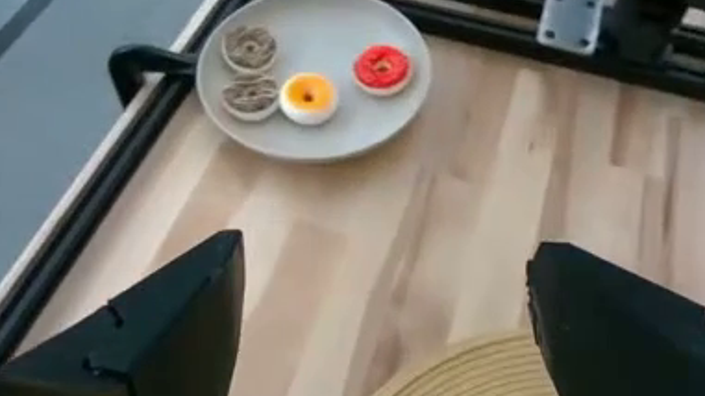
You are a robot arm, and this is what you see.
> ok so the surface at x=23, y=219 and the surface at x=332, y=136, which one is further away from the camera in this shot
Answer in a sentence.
The surface at x=23, y=219 is the more distant one.
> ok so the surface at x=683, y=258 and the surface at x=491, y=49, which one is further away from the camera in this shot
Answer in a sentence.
The surface at x=491, y=49 is the more distant one.
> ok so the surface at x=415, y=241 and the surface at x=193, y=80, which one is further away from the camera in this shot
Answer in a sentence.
The surface at x=193, y=80 is the more distant one.
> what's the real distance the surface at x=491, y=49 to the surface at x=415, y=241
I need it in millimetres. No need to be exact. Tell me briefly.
Approximately 215 mm.
